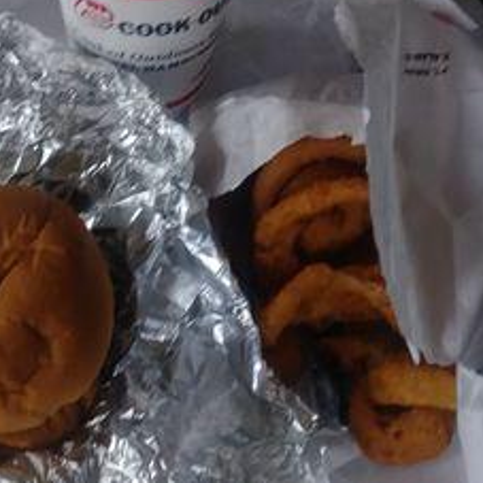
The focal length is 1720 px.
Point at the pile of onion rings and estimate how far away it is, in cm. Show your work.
Pixel: (341, 303)
Endpoints: (277, 154), (409, 460)
Apparent size = √((409 − 277)² + (460 − 154)²) = 333 px
True size ≈ 13.6 cm
Distance = focal length × true size / apparent size = 1720 × 13.6 / 333 = 70.2 cm
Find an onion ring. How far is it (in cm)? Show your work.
Pixel: (326, 298)
Endpoints: (260, 315), (386, 288)
Apparent size = √((386 − 260)² + (315 − 288)²) = 129 px
True size ≈ 5.2 cm
Distance = focal length × true size / apparent size = 1720 × 5.2 / 129 = 69.3 cm
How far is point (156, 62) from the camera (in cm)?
71.1
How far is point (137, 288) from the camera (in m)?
0.73
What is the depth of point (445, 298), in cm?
67.3
